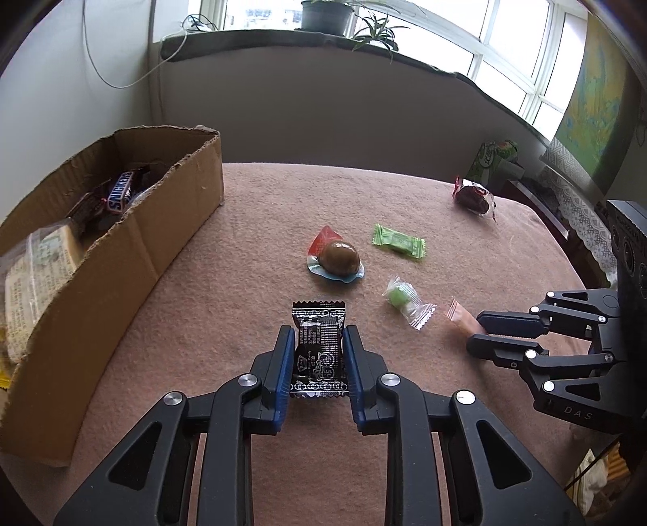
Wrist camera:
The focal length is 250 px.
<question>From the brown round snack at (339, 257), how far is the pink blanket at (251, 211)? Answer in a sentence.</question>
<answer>The distance is about 91 millimeters.</answer>
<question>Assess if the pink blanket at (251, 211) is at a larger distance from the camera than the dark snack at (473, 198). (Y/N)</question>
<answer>N.</answer>
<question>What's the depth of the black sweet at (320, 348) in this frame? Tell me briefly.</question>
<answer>118 millimeters.</answer>
